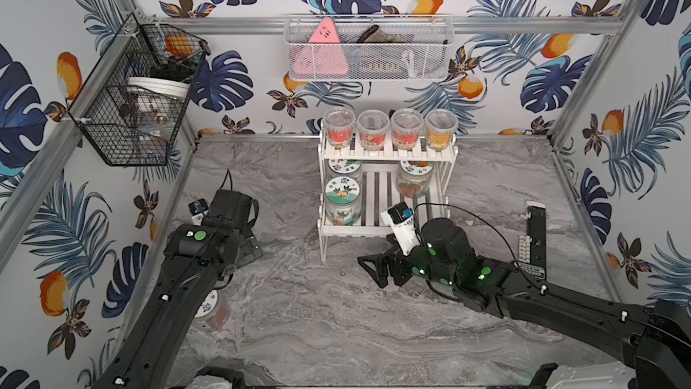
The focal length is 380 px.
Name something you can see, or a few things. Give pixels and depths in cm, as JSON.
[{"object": "green lid seed jar", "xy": [337, 167], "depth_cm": 88.0}, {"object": "clear seed container", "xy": [338, 122], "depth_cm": 79.6}, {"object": "clear seed container", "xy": [373, 125], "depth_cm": 79.2}]
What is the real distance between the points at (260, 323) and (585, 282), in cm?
78.6
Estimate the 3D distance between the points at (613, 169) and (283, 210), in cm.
88.9
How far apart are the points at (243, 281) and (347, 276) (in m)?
0.254
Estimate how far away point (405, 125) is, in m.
0.785
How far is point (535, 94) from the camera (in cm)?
115.9
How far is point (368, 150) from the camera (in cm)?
82.3
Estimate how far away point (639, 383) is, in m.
0.441
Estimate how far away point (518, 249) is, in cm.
98.8
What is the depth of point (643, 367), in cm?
42.1
